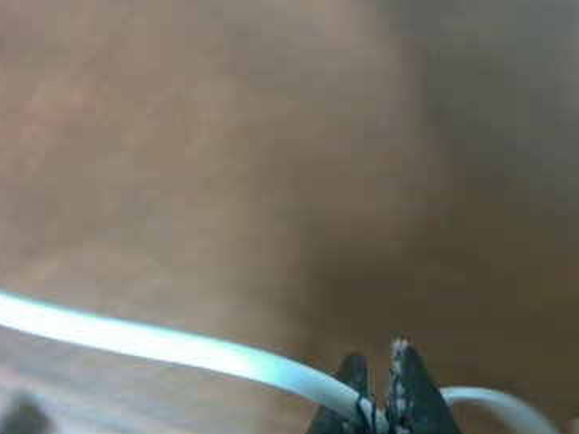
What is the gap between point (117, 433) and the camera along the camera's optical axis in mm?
157

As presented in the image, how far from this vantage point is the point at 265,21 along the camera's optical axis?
191 mm

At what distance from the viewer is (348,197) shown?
0.587 ft

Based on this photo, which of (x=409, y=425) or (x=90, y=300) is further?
(x=90, y=300)

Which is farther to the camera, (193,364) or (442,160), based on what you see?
(442,160)

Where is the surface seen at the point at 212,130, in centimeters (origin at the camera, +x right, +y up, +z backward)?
(-2.5, 2.9, -18.0)

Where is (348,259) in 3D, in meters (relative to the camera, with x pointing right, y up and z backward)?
(0.020, -0.014, -0.174)

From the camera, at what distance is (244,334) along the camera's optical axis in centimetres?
16.6

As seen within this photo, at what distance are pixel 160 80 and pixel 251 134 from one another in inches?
1.38

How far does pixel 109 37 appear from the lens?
18.5 centimetres

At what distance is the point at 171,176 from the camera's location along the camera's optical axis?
6.91 inches

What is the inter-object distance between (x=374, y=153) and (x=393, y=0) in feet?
0.21

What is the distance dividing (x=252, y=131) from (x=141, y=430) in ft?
0.32

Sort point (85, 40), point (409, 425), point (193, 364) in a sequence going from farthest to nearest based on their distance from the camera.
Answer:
point (85, 40) → point (193, 364) → point (409, 425)

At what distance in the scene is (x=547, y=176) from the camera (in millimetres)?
187

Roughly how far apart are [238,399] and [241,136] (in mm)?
85

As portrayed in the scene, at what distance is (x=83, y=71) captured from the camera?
0.18m

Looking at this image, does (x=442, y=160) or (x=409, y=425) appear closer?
(x=409, y=425)

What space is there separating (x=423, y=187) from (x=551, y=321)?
6.7 centimetres

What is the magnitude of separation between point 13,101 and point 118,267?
0.06m

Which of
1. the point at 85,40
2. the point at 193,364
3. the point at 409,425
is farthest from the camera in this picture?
the point at 85,40

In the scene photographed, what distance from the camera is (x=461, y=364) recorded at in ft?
0.55

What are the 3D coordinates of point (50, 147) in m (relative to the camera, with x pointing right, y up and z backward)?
(-0.073, 0.022, -0.175)
